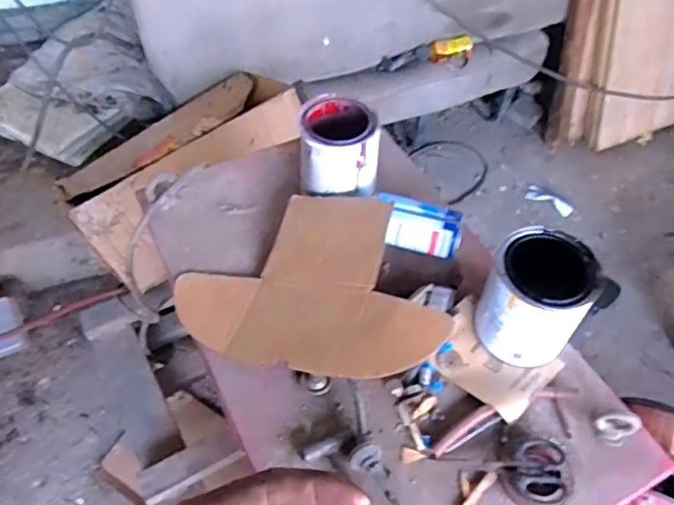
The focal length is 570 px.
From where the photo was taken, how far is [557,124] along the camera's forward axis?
2.191 m

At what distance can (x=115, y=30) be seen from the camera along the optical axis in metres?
2.033

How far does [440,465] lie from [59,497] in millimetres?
1243

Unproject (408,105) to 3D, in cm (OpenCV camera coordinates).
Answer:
(24.2, -49.5, 191.8)

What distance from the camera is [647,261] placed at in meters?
1.899

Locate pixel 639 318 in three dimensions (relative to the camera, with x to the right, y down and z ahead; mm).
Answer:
(924, 201, 1730)

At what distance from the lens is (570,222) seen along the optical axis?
202.0 cm

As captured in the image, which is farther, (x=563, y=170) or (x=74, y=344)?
(x=563, y=170)

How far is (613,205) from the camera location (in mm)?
2185

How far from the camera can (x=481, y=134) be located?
7.522 ft

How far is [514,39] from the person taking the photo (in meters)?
1.950

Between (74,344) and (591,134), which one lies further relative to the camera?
(591,134)

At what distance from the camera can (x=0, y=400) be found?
164.8cm

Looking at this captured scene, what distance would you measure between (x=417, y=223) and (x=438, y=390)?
21.4 cm

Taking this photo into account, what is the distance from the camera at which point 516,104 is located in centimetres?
232.7

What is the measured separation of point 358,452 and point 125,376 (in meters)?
0.959

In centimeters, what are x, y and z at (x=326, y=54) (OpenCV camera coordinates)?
(-3.0, -60.2, 173.4)

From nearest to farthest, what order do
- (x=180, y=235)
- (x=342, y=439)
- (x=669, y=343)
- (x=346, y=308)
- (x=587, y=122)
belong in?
(x=342, y=439) → (x=346, y=308) → (x=180, y=235) → (x=669, y=343) → (x=587, y=122)

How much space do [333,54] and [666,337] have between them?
1.309 metres

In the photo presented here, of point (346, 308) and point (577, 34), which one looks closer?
point (346, 308)

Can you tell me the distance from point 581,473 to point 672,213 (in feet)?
5.830

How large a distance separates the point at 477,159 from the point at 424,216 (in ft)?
5.135

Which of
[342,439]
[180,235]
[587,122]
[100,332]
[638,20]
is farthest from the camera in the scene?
[587,122]
